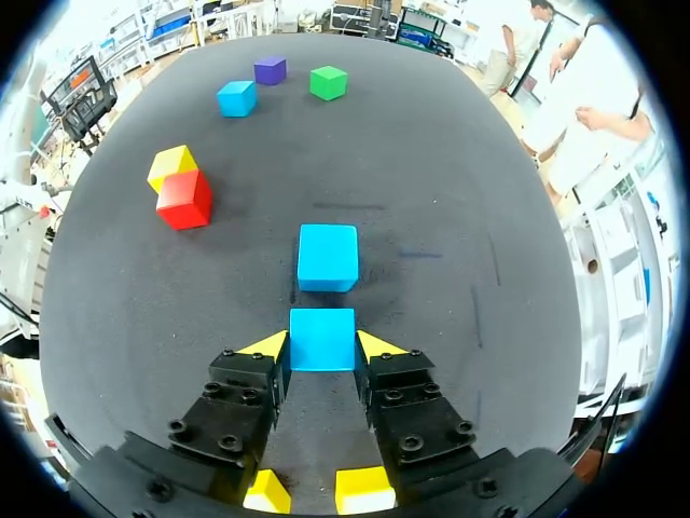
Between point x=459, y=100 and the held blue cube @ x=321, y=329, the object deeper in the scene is point x=459, y=100.
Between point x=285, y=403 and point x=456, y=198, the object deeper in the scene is point x=456, y=198.
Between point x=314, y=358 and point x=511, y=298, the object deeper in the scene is point x=511, y=298.
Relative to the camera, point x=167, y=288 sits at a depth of 13 cm.
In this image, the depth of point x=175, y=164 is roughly 13 cm.
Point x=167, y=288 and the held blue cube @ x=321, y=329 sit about 11 cm from each other.
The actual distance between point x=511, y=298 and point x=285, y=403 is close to 19 cm.
